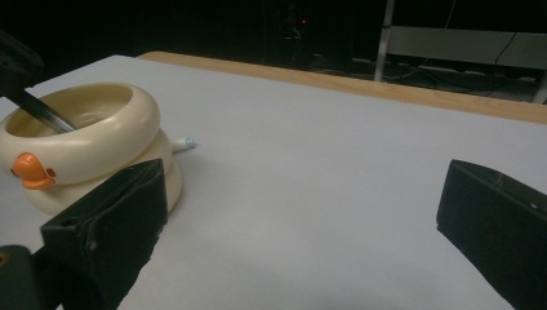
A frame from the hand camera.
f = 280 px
Between the spot at pixel x=281, y=120 and the spot at pixel x=40, y=101, the object deeper in the scene is the spot at pixel x=281, y=120.
In this image, the spot at pixel x=74, y=78 is behind the spot at pixel x=354, y=275 by roughly three hundred thirty-five millimetres.
Comparing the spot at pixel x=342, y=54 with the spot at pixel x=241, y=260, the nearer to the camera is the spot at pixel x=241, y=260.
The spot at pixel x=515, y=91 has a depth from the camera of one thousand six hundred seventy-two millimetres.
